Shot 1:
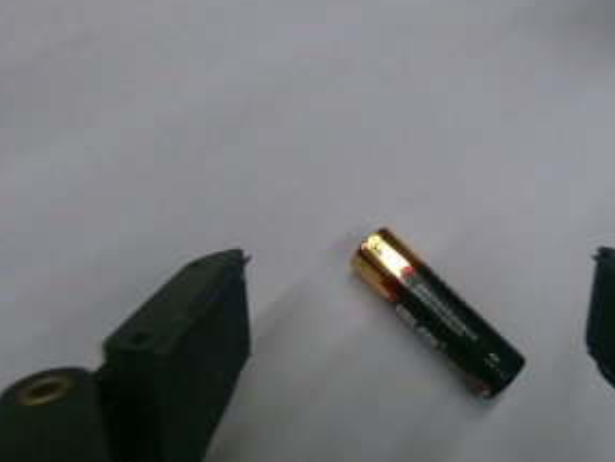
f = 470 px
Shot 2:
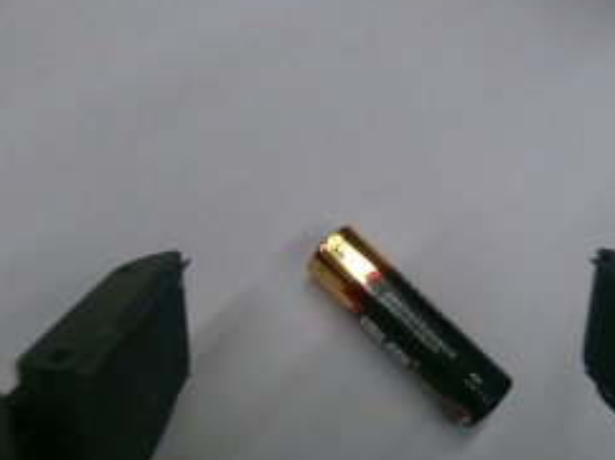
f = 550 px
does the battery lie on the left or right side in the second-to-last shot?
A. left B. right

B.

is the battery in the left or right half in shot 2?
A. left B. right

B.

